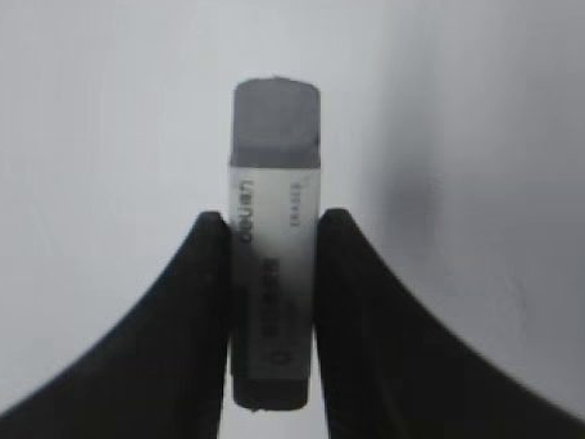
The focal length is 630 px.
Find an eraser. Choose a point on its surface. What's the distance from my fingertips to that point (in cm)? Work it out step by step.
Where the fingertips would meet: at (276, 261), depth ≈ 12.1 cm
Eraser: at (275, 134), depth ≈ 10.8 cm
Ahead = object depth - fingertip depth = 10.8 - 12.1 = -1.3 cm
Right of the fingertips ≈ 0.0 cm
Down from the fingertips ≈ -2.5 cm
Total distance = sqrt(ahead^2 + right^2 + down^2) = sqrt((-1.3)^2 + 0.0^2 + (-2.5)^2) = 2.8 cm
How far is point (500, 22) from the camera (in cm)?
20.7
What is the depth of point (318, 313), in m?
0.111
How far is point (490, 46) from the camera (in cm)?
20.7
